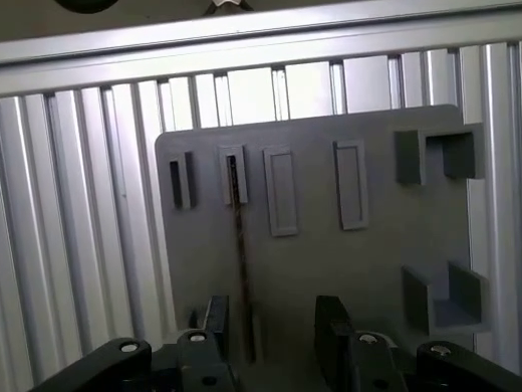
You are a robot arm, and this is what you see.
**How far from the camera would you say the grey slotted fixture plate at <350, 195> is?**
260mm

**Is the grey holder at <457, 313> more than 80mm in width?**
no

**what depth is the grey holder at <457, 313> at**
254mm

